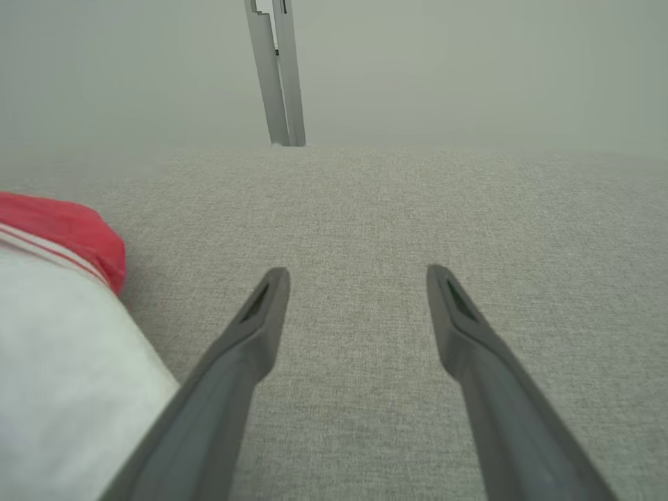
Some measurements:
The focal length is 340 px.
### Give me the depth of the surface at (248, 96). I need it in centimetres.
65.3 cm

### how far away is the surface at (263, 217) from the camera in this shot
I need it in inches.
10.3 in

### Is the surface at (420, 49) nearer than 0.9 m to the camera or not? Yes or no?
yes

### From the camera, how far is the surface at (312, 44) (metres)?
0.577 m

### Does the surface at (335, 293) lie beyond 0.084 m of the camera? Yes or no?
yes

